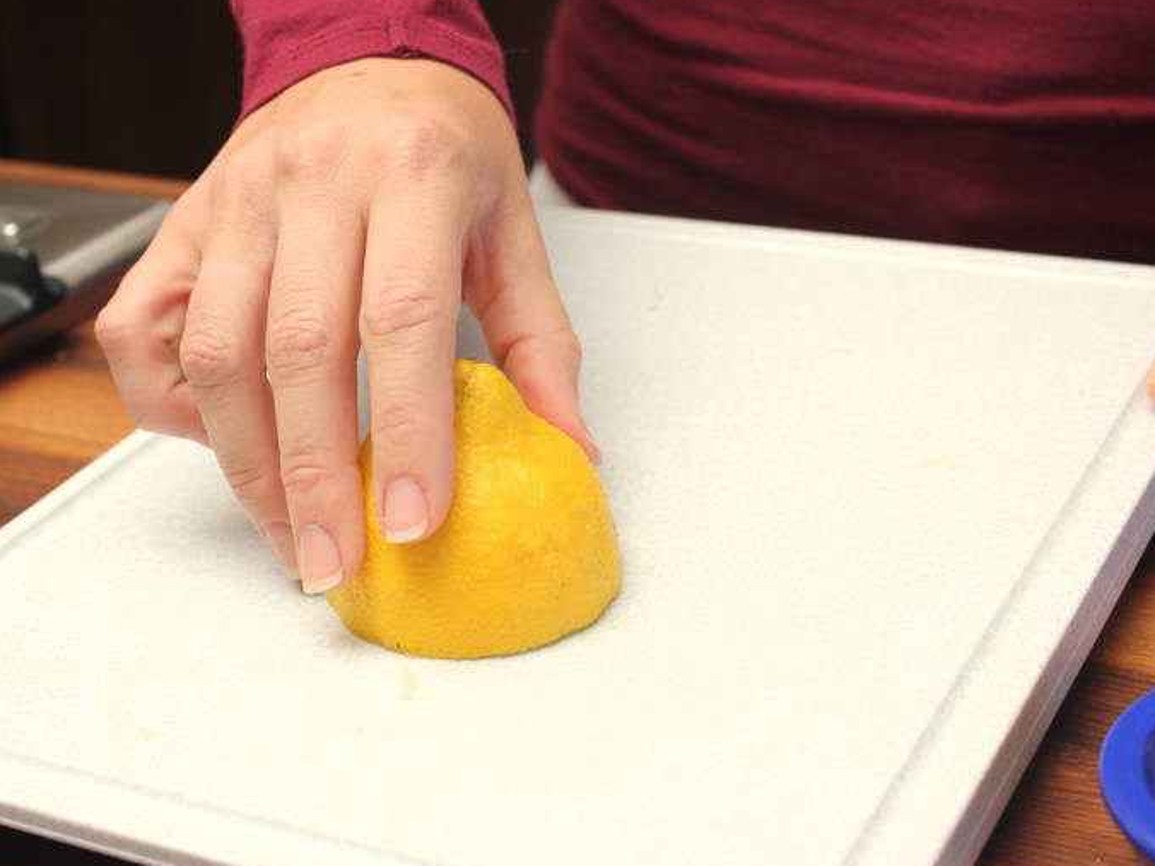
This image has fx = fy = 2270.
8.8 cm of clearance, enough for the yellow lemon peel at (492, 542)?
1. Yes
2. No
1
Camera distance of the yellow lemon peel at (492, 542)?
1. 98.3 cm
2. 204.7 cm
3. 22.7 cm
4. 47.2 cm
4
